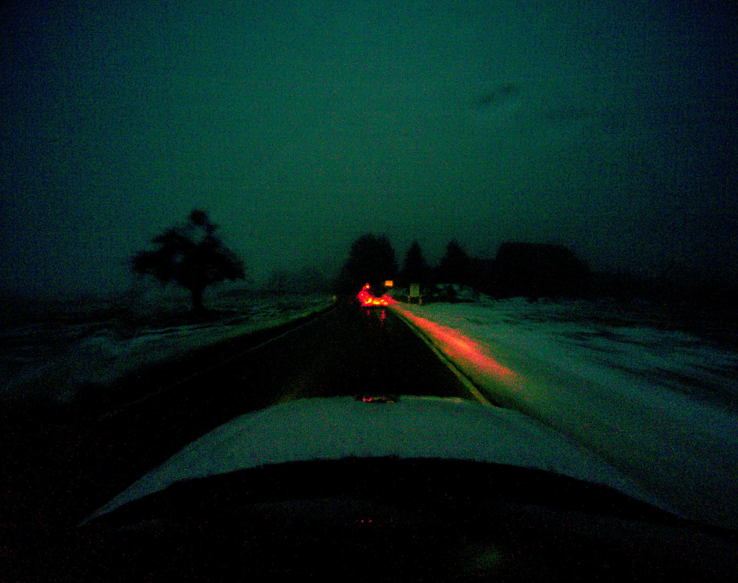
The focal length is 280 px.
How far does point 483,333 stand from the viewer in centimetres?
931

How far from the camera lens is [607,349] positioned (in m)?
6.97

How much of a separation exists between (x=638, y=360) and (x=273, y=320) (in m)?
13.8

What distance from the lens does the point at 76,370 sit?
5371mm

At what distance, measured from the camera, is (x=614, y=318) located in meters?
14.6

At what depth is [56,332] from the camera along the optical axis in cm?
1110

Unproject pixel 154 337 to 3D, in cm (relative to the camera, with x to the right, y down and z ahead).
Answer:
(-815, 173, 1024)

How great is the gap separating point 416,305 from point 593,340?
1984 cm

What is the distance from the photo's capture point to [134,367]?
5250 millimetres

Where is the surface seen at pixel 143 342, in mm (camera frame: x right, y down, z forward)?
(-7602, 1721, 9091)

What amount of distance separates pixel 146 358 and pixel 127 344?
4.19 metres

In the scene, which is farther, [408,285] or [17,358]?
[408,285]

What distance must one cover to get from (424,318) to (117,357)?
11.1 m

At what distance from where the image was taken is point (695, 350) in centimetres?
662

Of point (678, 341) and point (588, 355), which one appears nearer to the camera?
point (588, 355)

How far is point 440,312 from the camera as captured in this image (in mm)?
19373

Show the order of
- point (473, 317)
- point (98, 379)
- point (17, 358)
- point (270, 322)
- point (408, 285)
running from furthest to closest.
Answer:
point (408, 285) > point (473, 317) > point (270, 322) > point (17, 358) > point (98, 379)

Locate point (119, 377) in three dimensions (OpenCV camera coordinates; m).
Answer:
(-4.52, 1.52, 4.90)

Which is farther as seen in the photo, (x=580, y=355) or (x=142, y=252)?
(x=142, y=252)

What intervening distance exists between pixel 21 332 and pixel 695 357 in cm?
2250

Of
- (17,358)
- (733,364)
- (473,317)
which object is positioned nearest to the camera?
(733,364)

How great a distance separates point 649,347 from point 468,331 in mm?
4461

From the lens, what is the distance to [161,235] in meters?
16.5
